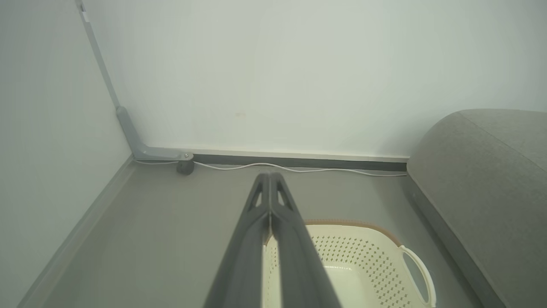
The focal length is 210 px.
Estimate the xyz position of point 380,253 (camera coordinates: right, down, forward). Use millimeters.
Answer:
(237, 205, 463)

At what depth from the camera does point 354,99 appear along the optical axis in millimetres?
671

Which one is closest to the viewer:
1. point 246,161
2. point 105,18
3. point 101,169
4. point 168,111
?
point 105,18

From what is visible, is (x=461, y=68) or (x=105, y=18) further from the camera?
(x=461, y=68)

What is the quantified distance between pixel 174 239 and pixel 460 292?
0.754m

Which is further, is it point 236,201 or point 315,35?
point 236,201

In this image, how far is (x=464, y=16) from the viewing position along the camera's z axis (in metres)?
0.516

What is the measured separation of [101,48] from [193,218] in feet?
1.796

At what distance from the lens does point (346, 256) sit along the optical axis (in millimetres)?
513

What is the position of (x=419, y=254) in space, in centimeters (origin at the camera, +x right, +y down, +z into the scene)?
(40.7, 26.1, 57.2)

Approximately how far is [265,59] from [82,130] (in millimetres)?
519

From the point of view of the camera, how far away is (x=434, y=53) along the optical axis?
57.8 cm

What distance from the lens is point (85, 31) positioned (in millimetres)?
493

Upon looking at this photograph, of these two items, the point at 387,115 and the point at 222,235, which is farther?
the point at 387,115

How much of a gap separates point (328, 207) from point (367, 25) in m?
0.535

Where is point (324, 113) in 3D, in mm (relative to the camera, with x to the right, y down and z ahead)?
(168, -164, 701)

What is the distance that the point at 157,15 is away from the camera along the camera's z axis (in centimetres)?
51.5

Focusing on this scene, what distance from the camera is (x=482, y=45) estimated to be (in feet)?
1.837

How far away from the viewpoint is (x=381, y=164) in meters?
0.841

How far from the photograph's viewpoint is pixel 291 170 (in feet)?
2.695

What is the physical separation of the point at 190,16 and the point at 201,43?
0.066m

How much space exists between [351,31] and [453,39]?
29.4cm

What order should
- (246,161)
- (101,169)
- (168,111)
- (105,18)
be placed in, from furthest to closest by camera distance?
1. (246,161)
2. (168,111)
3. (101,169)
4. (105,18)
